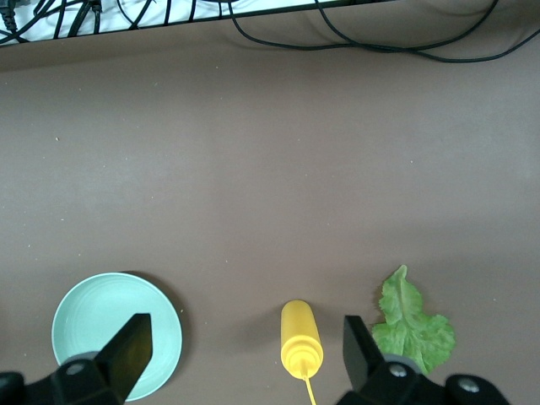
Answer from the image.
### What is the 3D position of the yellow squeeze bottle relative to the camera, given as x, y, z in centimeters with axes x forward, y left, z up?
(36.3, -3.2, -15.3)

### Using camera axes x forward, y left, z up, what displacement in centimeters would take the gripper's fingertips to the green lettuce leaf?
(32.0, -21.9, -13.4)

